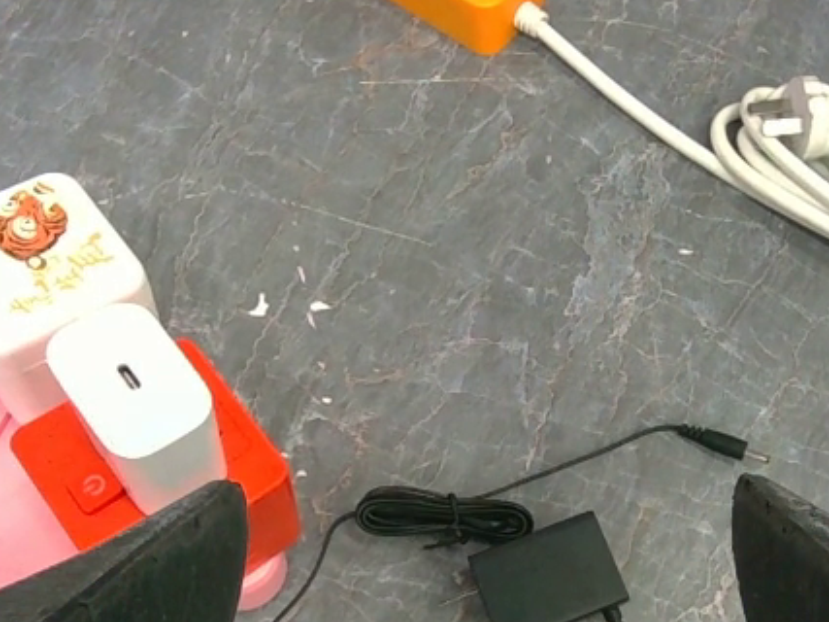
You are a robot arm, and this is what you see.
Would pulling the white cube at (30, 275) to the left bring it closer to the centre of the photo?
No.
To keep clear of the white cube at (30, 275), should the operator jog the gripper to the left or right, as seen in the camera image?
Right.
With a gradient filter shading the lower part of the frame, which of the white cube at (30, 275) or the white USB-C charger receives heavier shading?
The white USB-C charger.
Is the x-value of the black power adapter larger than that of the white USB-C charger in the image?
Yes.
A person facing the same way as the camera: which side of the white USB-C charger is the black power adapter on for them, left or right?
Right.
